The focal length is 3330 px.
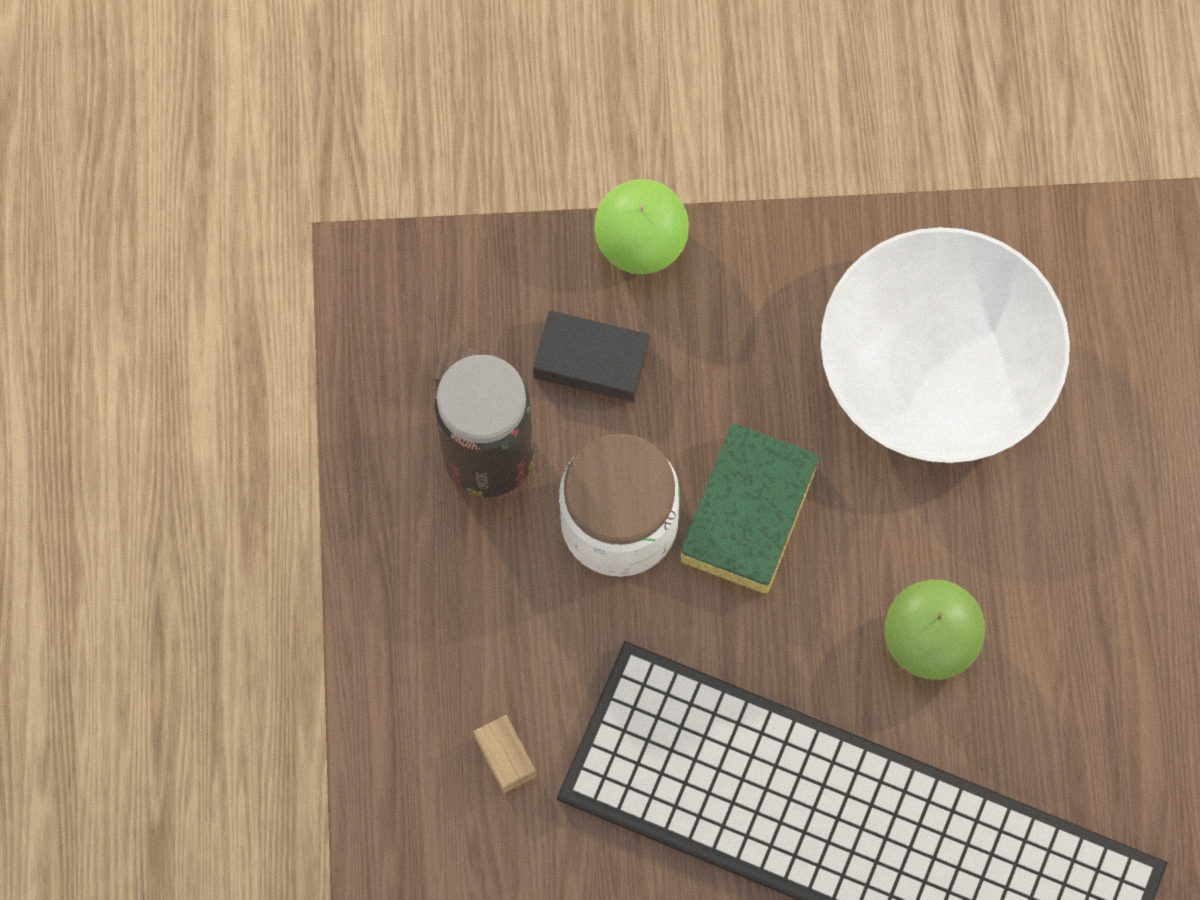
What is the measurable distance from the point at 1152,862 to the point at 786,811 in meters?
0.271

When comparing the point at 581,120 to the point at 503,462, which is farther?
the point at 581,120

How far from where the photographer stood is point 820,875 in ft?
8.016

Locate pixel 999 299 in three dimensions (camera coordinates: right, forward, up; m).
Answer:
(0.309, 2.574, 0.116)

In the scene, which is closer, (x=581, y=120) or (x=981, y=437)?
(x=981, y=437)

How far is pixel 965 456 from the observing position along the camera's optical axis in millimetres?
2509

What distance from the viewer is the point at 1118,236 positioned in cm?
260.9

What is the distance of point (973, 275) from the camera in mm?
2576

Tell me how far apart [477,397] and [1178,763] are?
1.940 ft

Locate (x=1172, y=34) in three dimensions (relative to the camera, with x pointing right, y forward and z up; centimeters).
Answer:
(59.2, 344.0, 42.9)

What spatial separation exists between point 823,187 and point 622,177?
0.205m

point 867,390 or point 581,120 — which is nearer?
point 867,390

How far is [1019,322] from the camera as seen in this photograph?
256.8 cm

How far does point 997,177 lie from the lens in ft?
11.134

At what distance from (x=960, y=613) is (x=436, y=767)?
16.00 inches

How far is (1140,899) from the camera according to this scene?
7.994 ft

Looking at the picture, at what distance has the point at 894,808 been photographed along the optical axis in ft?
8.064
